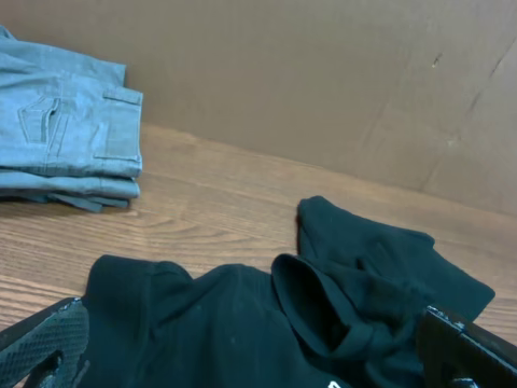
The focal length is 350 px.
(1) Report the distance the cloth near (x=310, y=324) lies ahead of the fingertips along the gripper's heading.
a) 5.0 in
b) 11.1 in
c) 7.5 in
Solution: a
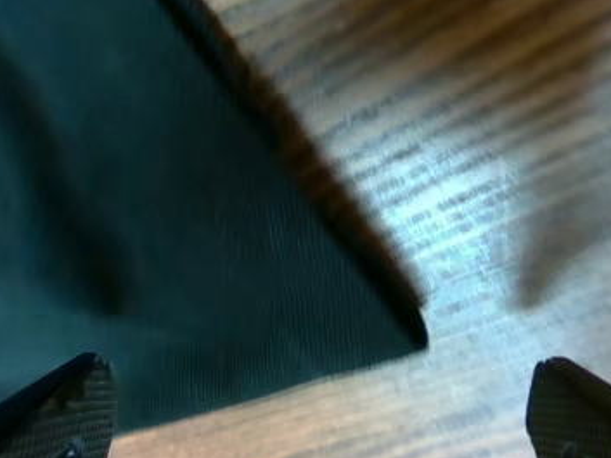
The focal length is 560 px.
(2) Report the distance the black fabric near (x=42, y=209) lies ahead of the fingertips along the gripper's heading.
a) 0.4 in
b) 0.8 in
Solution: b
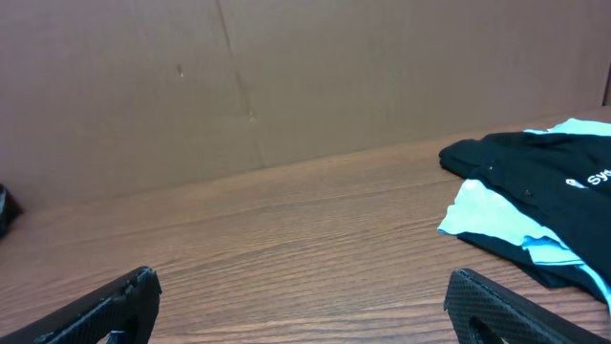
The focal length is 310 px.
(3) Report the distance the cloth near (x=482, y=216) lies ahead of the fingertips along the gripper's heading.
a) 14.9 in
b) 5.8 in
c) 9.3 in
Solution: c
